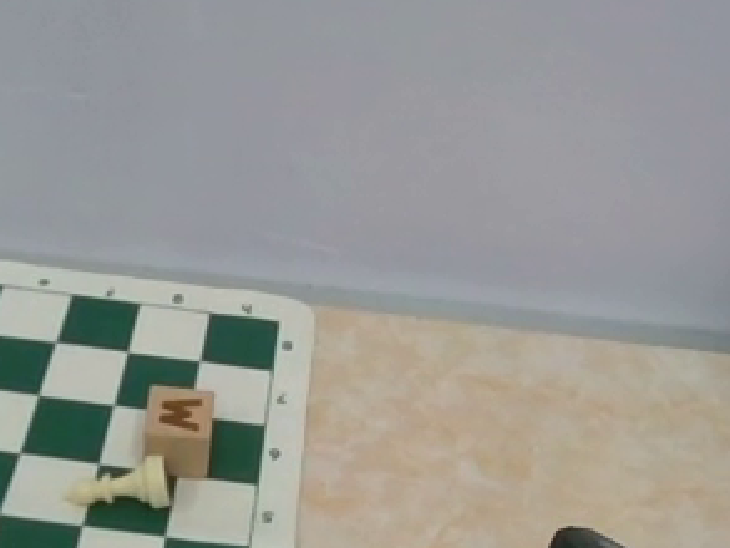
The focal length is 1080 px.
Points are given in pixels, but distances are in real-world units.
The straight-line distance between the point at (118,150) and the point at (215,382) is 134 millimetres.
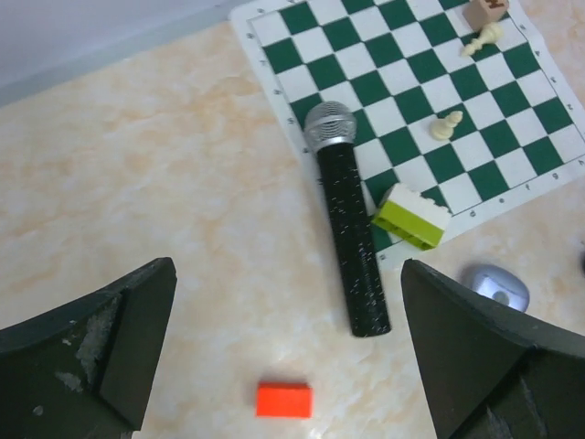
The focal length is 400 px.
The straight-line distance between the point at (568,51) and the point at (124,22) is 518 millimetres.
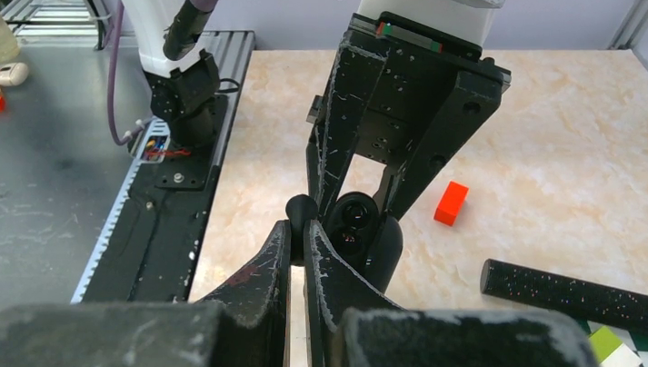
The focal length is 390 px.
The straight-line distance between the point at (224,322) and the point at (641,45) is 968 millimetres.
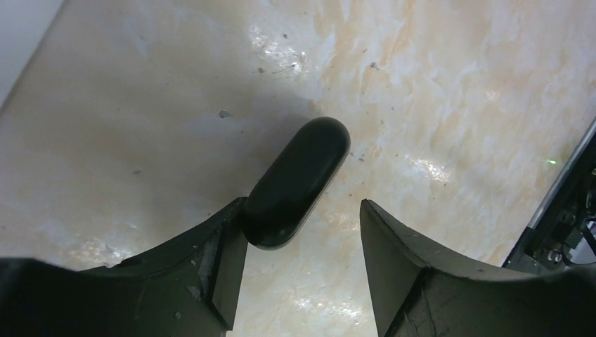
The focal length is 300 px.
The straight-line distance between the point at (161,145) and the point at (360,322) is 188 millimetres.
